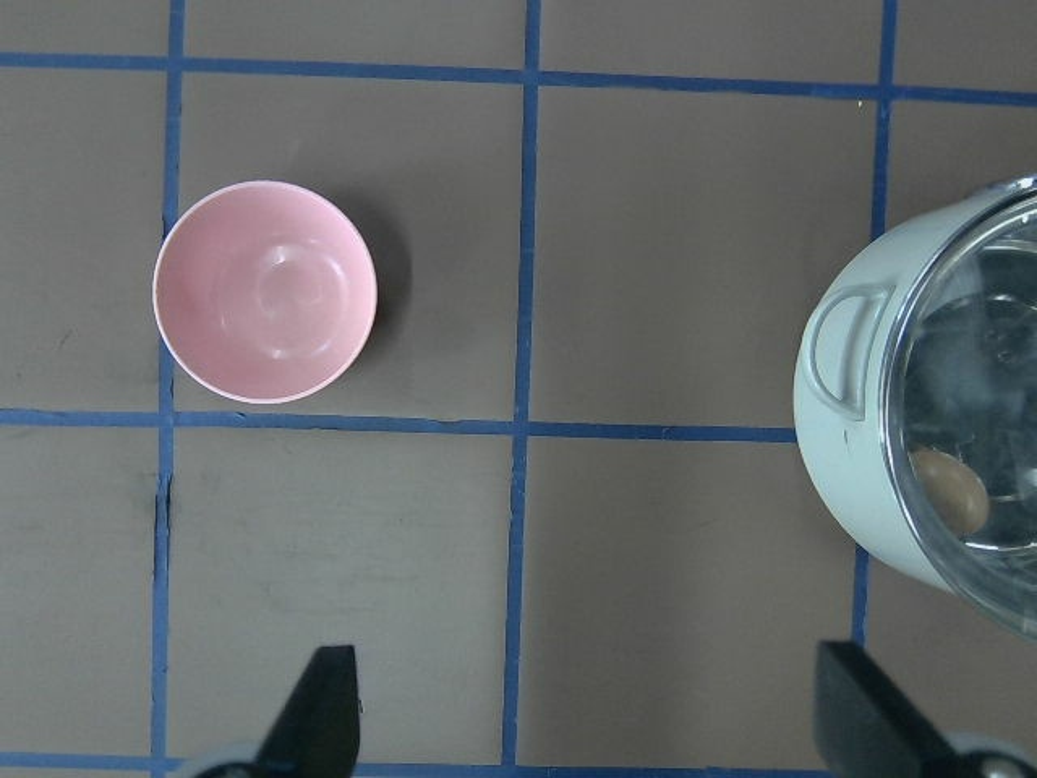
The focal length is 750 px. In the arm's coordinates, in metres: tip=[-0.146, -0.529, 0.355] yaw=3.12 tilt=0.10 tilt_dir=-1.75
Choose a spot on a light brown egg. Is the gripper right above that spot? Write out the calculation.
Light brown egg: at (951, 485)
Spot straight below the gripper: (533, 470)
Offset right in the image ≈ 0.248 m
Offset up in the image ≈ -0.003 m
Image right, in the arm's axes = (cos(yaw), sin(yaw)) = (cos(3.12), sin(3.12)) = (-1.000, 0.022)
Image up, in the arm's axes = (-sin(yaw), cos(yaw)) = (-0.022, -1.000)
Move = offset right · image right + offset up · image up = 0.248 · (-1.000, 0.022) + (-0.003) · (-0.022, -1.000) = (-0.248, 0.008) m
Goal = tip + move = (-0.146, -0.529) + (-0.248, 0.008) = (-0.394, -0.521) m
Length of the move = √((-0.248)² + 0.008²) = 0.248 m
Lined up (within 0.02 m)? 0.248 ≥ 0.02, so no
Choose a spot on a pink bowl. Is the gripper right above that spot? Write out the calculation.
Pink bowl: at (264, 292)
Spot straight below the gripper: (533, 470)
Offset right in the image ≈ -0.180 m
Offset up in the image ≈ 0.121 m
Image right, in the arm's axes = (cos(yaw), sin(yaw)) = (cos(3.12), sin(3.12)) = (-1.000, 0.022)
Image up, in the arm's axes = (-sin(yaw), cos(yaw)) = (-0.022, -1.000)
Move = offset right · image right + offset up · image up = -0.180 · (-1.000, 0.022) + 0.121 · (-0.022, -1.000) = (0.177, -0.125) m
Goal = tip + move = (-0.146, -0.529) + (0.177, -0.125) = (0.031, -0.654) m
Length of the move = √(0.177² + (-0.125)²) = 0.217 m
Lined up (within 0.02 m)? 0.217 ≥ 0.02, so no
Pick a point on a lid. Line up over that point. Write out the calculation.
Lid: at (960, 368)
Spot straight below the gripper: (533, 470)
Offset right in the image ≈ 0.276 m
Offset up in the image ≈ 0.068 m
Image right, in the arm's axes = (cos(yaw), sin(yaw)) = (cos(3.12), sin(3.12)) = (-1.000, 0.022)
Image up, in the arm's axes = (-sin(yaw), cos(yaw)) = (-0.022, -1.000)
Move = offset right · image right + offset up · image up = 0.276 · (-1.000, 0.022) + 0.068 · (-0.022, -1.000) = (-0.277, -0.062) m
Goal = tip + move = (-0.146, -0.529) + (-0.277, -0.062) = (-0.423, -0.591) m
Length of the move = √((-0.277)² + (-0.062)²) = 0.284 m
Lined up to begin with (within 0.02 m)? 0.284 ≥ 0.02, so no
